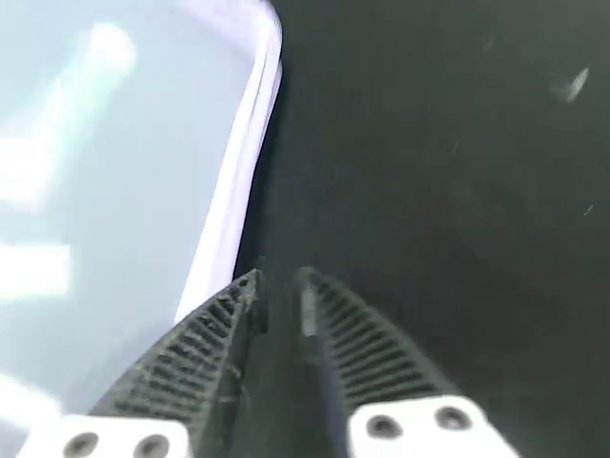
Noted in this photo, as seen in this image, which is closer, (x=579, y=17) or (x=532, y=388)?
(x=532, y=388)

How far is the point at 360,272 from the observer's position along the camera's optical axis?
0.19 m

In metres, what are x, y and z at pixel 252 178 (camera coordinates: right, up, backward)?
(-0.021, 0.020, -0.191)

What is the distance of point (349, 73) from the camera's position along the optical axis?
0.23 m

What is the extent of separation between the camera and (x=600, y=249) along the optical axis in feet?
0.71

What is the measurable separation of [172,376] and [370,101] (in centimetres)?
17.5

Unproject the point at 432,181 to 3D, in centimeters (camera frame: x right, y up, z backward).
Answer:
(6.5, 2.1, -21.2)

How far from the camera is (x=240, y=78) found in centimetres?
20.6

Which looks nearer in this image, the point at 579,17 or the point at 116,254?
the point at 116,254

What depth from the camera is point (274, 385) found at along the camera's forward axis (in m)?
0.16

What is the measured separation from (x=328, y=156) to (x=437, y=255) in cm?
6.8

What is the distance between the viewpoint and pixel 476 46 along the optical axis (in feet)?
0.84

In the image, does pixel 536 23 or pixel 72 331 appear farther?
pixel 536 23

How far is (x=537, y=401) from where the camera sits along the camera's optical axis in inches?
7.12

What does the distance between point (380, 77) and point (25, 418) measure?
0.21 metres

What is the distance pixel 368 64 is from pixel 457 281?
123 mm

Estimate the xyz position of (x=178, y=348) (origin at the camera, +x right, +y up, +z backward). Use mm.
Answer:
(-27, -28, -98)

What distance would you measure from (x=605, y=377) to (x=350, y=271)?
4.81 inches

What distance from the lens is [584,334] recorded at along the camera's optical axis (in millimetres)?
195

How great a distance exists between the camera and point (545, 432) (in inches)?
6.99

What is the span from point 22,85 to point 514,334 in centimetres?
23.5
